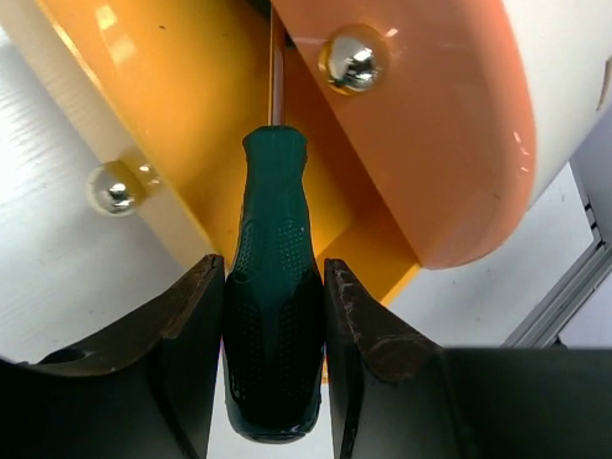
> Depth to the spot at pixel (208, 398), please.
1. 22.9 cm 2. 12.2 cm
2
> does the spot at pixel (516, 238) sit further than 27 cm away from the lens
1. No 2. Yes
2
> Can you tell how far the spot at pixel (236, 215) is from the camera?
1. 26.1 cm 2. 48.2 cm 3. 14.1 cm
1
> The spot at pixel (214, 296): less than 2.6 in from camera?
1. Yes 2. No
2
